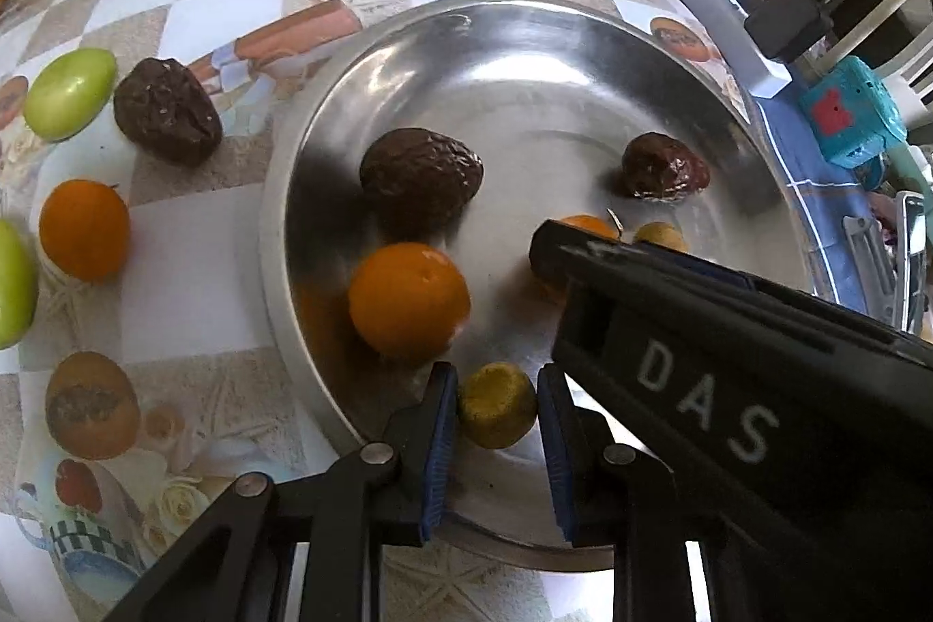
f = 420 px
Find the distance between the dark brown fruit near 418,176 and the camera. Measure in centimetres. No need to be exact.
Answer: About 13 cm.
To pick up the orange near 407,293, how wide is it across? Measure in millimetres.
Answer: Best guess: 33 mm.
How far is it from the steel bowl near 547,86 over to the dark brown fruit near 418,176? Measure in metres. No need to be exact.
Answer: About 0.10 m apart.
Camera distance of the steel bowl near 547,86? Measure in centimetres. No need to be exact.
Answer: I'd say 19 cm.
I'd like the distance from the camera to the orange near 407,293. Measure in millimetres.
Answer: It's roughly 112 mm from the lens.
